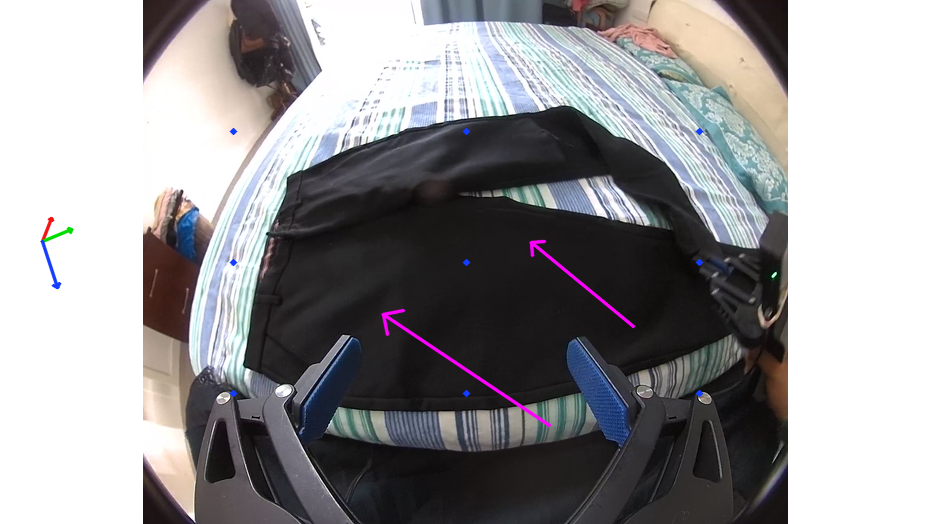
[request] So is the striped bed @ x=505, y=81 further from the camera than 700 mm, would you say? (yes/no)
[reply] No.
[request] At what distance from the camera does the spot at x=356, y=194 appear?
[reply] 278 mm.
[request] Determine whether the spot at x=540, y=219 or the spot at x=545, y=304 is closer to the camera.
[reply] The spot at x=545, y=304.
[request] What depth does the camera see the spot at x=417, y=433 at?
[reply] 188 mm.
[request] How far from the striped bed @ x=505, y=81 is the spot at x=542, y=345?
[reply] 588 mm.
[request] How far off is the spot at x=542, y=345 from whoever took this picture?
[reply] 208 mm.
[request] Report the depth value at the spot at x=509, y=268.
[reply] 241 mm.
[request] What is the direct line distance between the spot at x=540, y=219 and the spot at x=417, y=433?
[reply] 254 mm.
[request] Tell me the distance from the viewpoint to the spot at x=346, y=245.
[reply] 264 mm.
